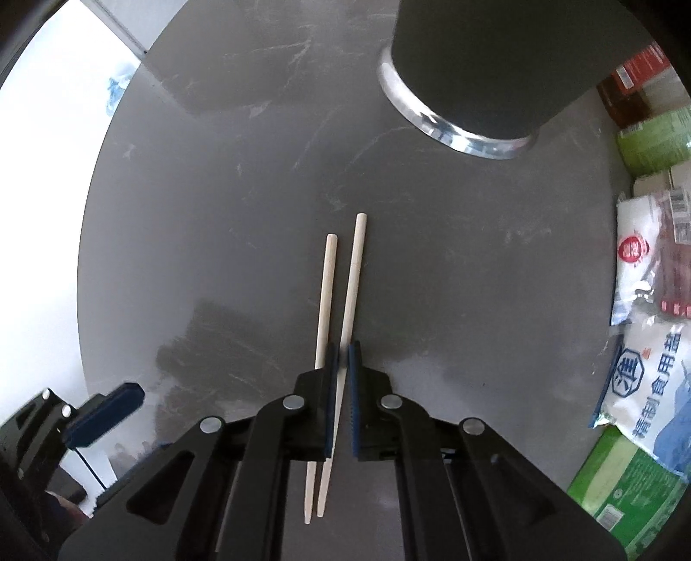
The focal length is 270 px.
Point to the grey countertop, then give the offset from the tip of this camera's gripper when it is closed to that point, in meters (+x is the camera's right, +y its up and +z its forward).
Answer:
[215, 215], offset (-0.065, 0.072, -0.009)

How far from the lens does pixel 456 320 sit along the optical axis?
12.0 centimetres

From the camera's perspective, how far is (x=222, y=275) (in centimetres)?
12.1

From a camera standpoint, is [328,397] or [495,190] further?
[495,190]

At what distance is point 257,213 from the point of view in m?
0.120

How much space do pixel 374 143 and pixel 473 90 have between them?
57mm

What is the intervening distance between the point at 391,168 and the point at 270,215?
0.062m

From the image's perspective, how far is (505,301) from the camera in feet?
0.389

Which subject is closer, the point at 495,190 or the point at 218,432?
the point at 218,432

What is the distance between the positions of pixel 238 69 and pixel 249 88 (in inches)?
0.97

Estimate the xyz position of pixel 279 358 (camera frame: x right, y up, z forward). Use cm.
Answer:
(-3.0, -3.4, 12.2)

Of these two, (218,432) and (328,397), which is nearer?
(218,432)

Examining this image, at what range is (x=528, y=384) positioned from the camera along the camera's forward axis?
0.120 metres

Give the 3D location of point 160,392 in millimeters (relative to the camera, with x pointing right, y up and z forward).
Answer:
(-110, -64, 124)

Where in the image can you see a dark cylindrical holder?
[488,69]

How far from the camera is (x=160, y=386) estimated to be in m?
0.124

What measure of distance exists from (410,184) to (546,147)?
105 mm

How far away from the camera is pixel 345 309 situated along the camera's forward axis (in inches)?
4.74

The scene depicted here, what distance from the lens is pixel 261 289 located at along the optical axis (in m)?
0.121
